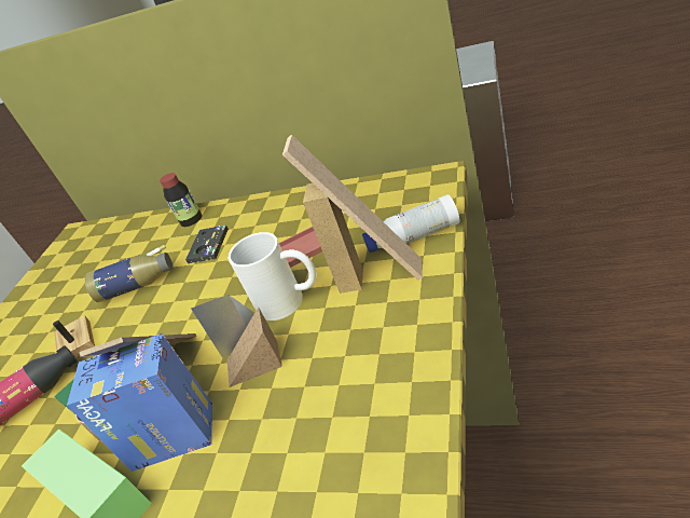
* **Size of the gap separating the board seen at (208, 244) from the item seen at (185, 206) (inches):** 1.8
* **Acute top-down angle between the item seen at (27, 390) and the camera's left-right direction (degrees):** 41
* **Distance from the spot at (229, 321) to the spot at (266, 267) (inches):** 3.3
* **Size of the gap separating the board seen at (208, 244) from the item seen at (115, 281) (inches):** 0.8
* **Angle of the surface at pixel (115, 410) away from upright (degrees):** 0
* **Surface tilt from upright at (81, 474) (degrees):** 90
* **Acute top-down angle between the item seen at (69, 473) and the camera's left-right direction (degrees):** 35
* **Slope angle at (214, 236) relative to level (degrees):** 1
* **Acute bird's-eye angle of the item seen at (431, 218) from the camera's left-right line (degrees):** 14
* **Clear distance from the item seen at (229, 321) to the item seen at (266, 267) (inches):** 0.2
